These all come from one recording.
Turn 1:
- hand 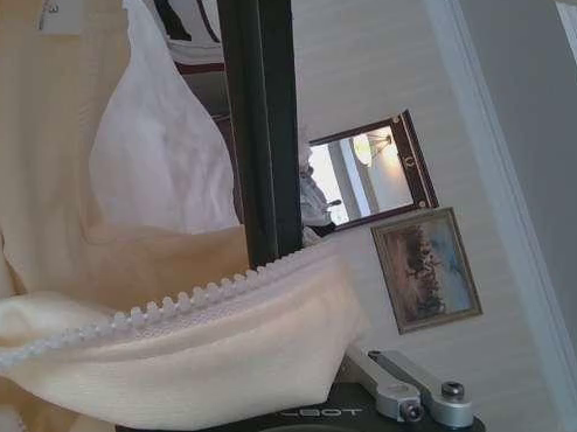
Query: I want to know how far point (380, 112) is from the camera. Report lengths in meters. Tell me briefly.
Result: Around 3.54 m.
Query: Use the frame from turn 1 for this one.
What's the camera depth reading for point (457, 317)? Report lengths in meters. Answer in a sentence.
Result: The depth is 3.36 m.
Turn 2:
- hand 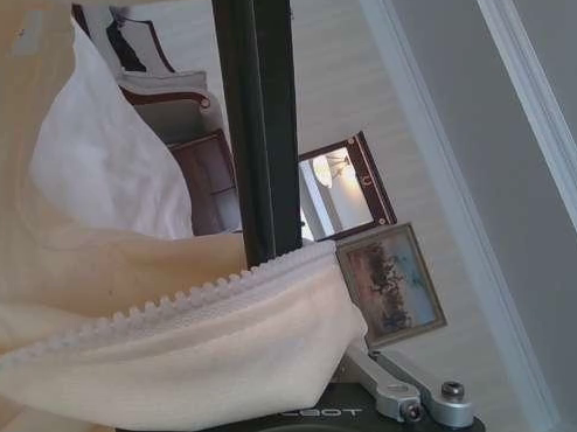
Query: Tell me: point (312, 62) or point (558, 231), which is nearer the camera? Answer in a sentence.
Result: Point (558, 231) is nearer.
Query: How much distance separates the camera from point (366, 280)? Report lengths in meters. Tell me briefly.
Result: Depth: 3.44 m.
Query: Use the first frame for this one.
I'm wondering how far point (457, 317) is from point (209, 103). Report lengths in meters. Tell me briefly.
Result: Close to 2.35 m.
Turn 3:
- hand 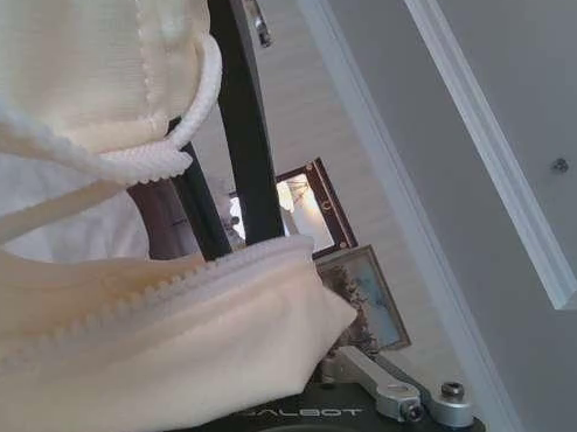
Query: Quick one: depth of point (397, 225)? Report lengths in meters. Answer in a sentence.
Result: I'd say 3.66 m.
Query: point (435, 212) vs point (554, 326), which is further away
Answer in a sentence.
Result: Point (435, 212) is the farther one.
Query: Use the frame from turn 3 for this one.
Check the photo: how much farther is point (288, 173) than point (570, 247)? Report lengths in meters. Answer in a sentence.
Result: Point (288, 173) sits 1.03 m further back.
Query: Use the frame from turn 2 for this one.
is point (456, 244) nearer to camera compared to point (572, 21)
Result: No
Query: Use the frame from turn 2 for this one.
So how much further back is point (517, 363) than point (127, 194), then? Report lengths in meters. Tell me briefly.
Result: About 2.79 m.
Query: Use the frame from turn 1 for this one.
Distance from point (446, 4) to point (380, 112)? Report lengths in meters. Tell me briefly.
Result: Around 0.99 m, point to point.
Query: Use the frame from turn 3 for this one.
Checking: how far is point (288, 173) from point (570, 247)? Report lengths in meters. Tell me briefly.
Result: Roughly 1.92 m in a straight line.
